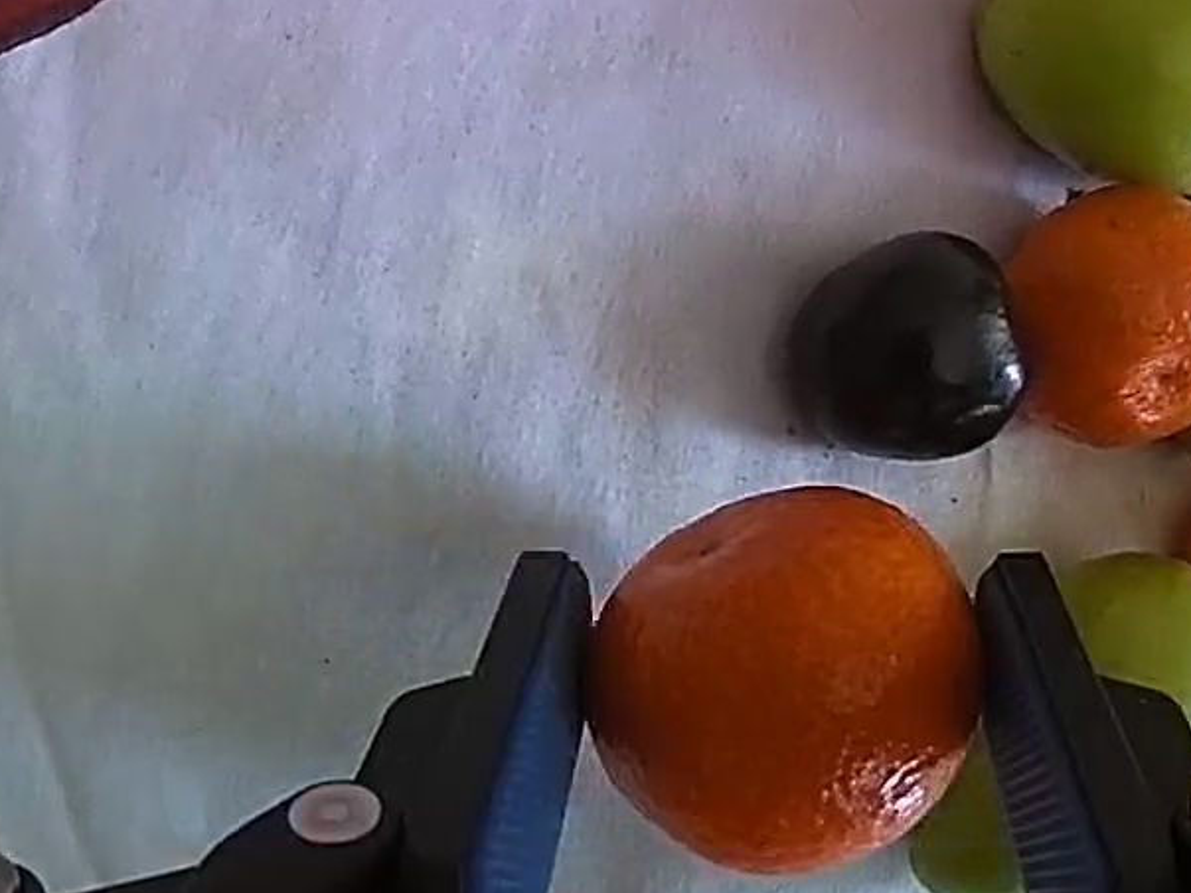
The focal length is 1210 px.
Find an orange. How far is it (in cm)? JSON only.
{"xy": [781, 680], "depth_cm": 10.4}
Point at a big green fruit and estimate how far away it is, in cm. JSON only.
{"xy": [1132, 48], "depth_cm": 15.8}
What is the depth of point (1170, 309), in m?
0.16
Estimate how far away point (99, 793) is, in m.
0.11
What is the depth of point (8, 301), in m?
0.12
